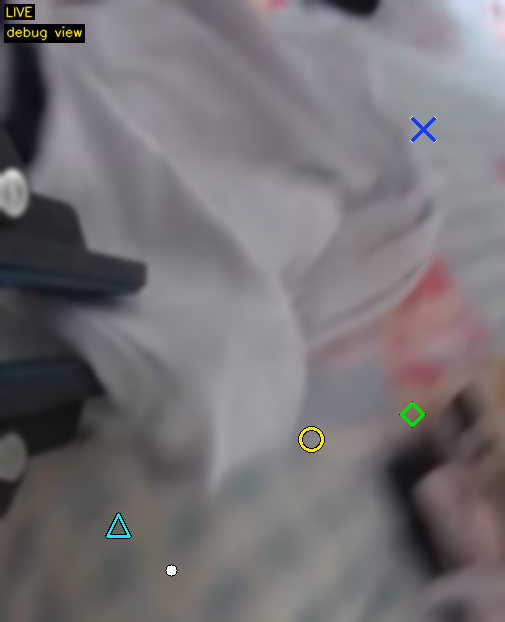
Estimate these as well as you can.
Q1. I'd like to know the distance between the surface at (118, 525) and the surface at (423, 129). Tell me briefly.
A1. Straight line: 42.1 centimetres.

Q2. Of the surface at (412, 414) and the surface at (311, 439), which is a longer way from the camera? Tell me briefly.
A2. The surface at (412, 414) is farther.

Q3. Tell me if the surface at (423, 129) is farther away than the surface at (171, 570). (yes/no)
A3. Yes

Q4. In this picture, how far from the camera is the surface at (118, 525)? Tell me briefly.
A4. The surface at (118, 525) sits about 20.0 centimetres away.

